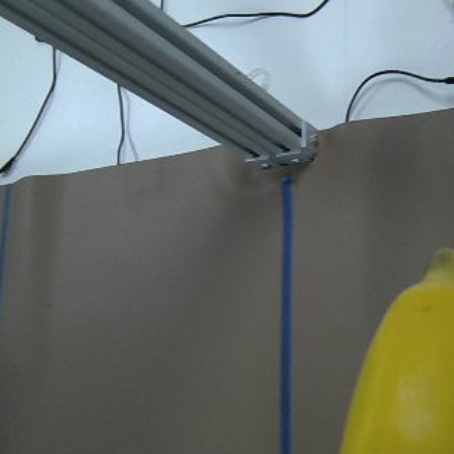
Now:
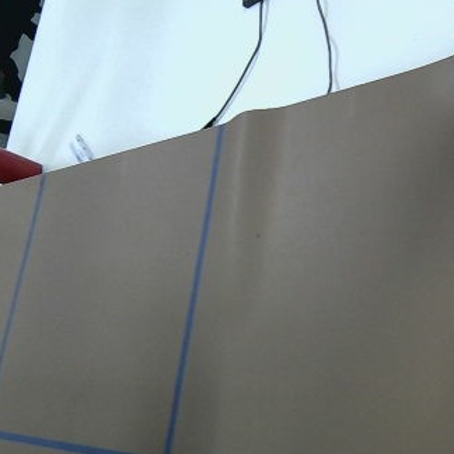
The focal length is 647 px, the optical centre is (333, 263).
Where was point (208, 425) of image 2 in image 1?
out of view
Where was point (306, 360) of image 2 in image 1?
[96, 432]
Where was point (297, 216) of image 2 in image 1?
[84, 290]
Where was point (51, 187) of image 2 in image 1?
out of view
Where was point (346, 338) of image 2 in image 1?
[130, 413]
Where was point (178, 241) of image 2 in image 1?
out of view
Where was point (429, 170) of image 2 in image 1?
[196, 256]
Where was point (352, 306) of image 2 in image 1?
[134, 382]
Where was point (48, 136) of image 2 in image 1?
out of view
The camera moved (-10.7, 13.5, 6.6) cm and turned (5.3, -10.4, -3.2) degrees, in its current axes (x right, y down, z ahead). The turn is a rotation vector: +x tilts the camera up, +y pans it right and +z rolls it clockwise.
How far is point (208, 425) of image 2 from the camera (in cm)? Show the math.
In image 1: out of view, so can't triangulate
Depth by eye: about 67.5 cm
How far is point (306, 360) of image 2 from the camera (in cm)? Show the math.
In image 1: (96, 432)
Lens distortion: small
Corrected for the turn = (96, 432) rotated by (-5.3, 10.4, 3.2) degrees = (207, 477)
Disparity in y = 477 - 360 = 117 px
Pixels from centre = 477 - 263 = 214 px
Depth = (focal length * move down - pixels from centre * move ahead) / disparity = (647 * 13.5 - 214 * 6.6) / 117 = (8734.5 - 1412.4) / 117 = 7322.1 / 117 = 62.6 cm
